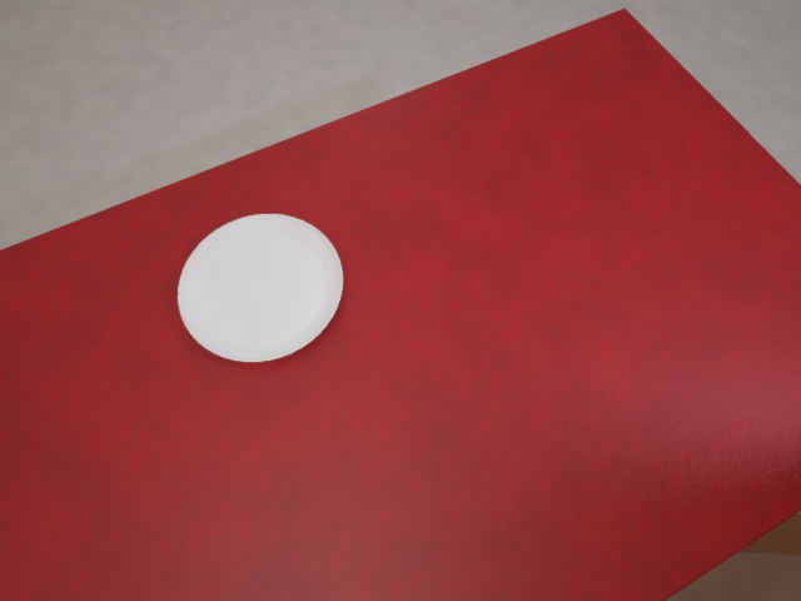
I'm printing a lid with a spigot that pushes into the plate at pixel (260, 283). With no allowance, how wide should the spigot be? About 17.3 cm.
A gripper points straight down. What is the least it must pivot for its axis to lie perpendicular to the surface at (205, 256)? About 30 deg.
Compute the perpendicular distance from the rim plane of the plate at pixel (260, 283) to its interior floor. About 1.2 cm.
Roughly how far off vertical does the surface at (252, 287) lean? About 90 deg.
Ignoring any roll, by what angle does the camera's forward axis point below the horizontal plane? About 66 deg.
